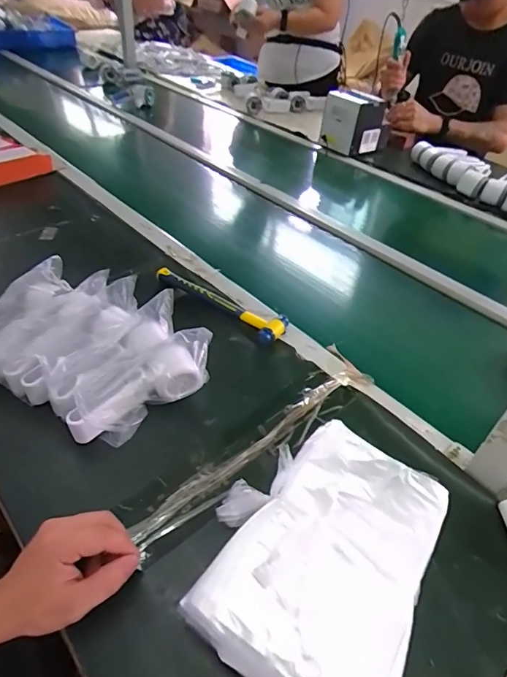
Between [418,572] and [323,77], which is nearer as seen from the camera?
[418,572]

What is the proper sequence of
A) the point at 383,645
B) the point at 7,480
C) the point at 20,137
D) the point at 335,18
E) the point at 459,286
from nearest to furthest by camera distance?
the point at 383,645, the point at 7,480, the point at 459,286, the point at 20,137, the point at 335,18

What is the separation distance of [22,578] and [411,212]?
165.7 cm

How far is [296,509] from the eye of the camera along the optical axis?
0.399 m

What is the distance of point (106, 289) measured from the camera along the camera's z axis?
57.9cm

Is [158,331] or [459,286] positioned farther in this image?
[459,286]

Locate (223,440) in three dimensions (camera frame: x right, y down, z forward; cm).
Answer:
(-3.6, 12.2, 51.9)

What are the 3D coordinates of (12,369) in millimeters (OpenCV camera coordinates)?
(-288, 38, 521)

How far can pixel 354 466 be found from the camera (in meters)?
0.438

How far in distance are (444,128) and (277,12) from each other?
0.843 meters

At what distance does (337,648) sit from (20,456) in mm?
425

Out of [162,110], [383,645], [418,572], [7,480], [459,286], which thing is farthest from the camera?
[162,110]

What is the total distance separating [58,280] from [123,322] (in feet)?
0.476

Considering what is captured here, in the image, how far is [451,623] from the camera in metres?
0.385

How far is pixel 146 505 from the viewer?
1.488 ft

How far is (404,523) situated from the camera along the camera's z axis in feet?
1.310

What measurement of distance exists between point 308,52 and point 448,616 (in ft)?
6.160

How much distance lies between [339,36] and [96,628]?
78.10 inches

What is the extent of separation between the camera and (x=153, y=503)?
454mm

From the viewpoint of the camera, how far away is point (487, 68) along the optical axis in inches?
53.80

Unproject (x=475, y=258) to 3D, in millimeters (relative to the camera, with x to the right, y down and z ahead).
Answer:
(959, -344, 1873)

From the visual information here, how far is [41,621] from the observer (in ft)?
1.130

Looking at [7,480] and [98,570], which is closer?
[98,570]
